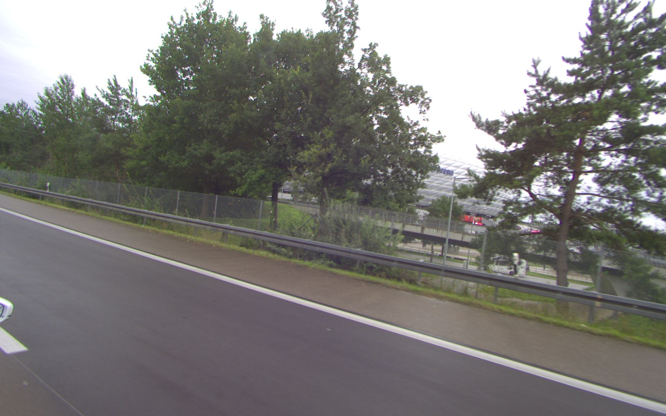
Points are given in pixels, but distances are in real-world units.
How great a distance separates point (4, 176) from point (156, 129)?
80.7 feet

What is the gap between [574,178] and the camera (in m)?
11.6

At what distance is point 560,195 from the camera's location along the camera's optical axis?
12.2 m

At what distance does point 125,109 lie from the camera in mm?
27491

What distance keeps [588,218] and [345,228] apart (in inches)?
312

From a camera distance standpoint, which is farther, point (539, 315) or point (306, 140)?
point (306, 140)

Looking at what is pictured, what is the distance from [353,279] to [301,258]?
106 inches

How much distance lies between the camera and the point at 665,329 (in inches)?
295

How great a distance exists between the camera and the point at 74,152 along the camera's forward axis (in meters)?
29.6

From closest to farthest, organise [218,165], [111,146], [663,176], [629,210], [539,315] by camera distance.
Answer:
[539,315]
[663,176]
[629,210]
[218,165]
[111,146]

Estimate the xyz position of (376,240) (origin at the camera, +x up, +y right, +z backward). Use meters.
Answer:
(-0.73, 1.36, -11.06)

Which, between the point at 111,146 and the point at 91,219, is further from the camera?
the point at 111,146

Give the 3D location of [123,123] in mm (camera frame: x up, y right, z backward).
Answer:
(7317, -17031, -27626)

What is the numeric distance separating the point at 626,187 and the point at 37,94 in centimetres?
3918

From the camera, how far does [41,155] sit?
43.2m

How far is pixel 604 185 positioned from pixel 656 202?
1811mm

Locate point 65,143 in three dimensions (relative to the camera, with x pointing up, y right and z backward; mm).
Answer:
(5827, -22136, -28161)

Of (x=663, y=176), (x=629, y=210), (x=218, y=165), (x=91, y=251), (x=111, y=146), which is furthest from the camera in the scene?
(x=111, y=146)

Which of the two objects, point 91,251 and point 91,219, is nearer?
point 91,251

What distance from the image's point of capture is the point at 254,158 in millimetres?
17936

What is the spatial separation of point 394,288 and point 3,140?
6784 centimetres

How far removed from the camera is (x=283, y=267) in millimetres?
10109

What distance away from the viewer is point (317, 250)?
36.7 ft
